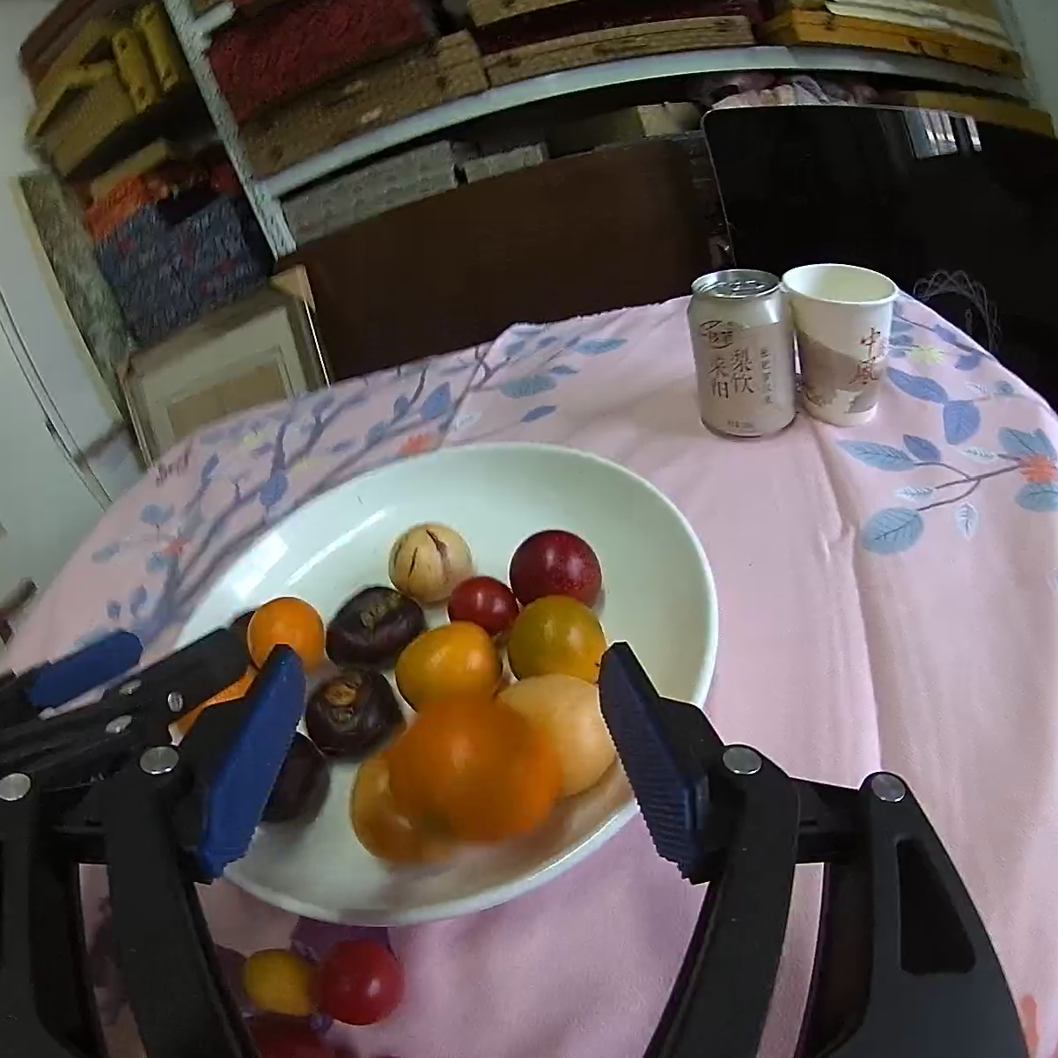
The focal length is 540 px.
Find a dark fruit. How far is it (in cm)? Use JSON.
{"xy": [379, 619], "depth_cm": 23.7}
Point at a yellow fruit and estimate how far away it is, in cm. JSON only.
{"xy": [452, 658], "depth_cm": 19.4}
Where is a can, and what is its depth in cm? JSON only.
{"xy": [741, 325], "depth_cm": 25.0}
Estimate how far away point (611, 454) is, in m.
0.322
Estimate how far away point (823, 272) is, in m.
0.254
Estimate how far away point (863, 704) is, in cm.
14.8
